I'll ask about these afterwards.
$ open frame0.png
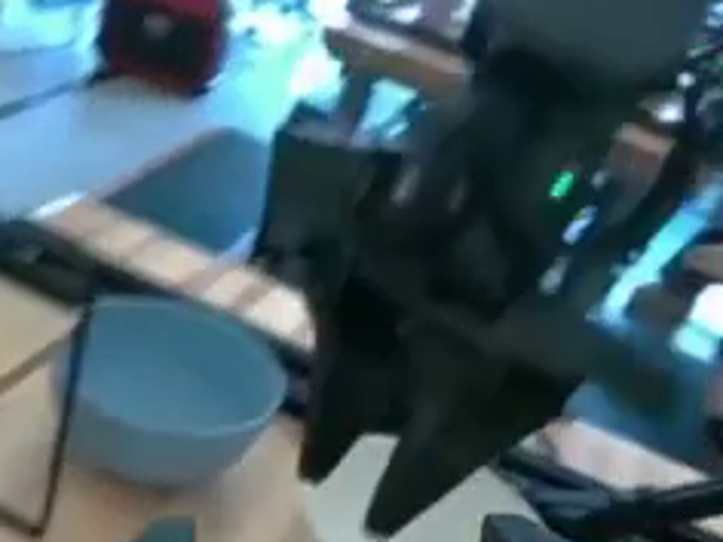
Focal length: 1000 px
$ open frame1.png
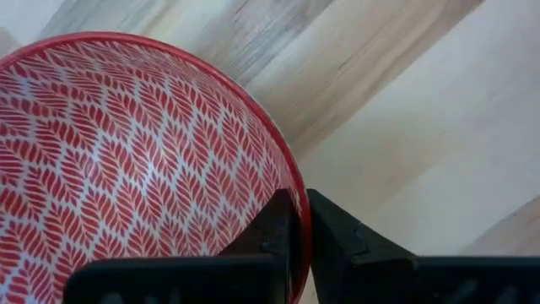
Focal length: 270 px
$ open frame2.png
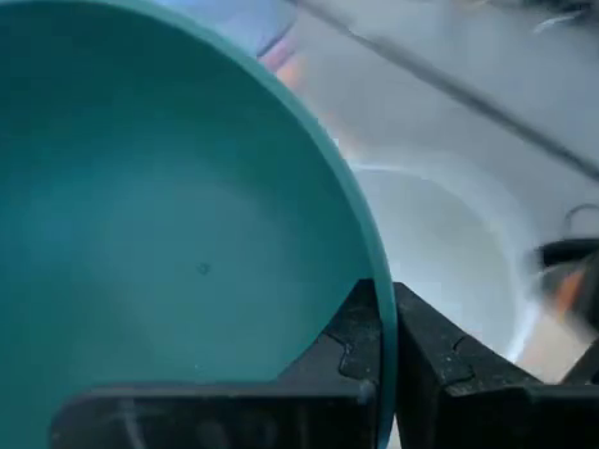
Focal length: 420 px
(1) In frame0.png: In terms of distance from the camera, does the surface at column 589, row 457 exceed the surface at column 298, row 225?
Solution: Yes
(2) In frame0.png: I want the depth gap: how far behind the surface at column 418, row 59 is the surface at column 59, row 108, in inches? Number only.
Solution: 65.4
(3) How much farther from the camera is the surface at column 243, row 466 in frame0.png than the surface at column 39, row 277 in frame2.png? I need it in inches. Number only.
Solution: 21.0
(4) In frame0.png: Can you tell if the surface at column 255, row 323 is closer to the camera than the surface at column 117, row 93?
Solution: Yes
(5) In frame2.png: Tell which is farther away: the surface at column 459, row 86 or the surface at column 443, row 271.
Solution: surface at column 459, row 86
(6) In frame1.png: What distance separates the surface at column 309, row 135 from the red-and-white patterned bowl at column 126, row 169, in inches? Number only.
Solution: 3.7
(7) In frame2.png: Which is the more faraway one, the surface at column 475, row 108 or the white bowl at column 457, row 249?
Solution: surface at column 475, row 108
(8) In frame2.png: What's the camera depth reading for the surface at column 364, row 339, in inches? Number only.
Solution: 2.8
